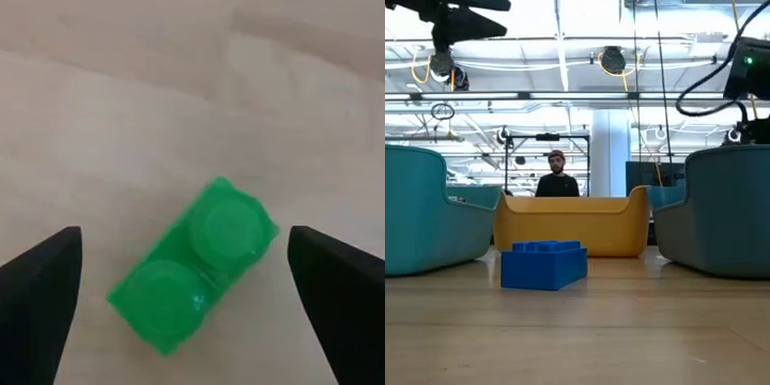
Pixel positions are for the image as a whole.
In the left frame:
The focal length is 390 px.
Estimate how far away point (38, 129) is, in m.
0.162
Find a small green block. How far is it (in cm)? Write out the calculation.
Position in the image: (194, 264)
Endpoints: (135, 331), (255, 199)
Size in pixels = sqrt((255 - 135)**2 + (331 - 199)**2) = 178 px
Actual size ~ 5.6 cm
Distance from the camera = focal length * actual size / size in pixels = 390 * 5.6 / 178 = 12.3 cm
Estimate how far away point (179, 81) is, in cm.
16.3
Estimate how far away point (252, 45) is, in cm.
16.4
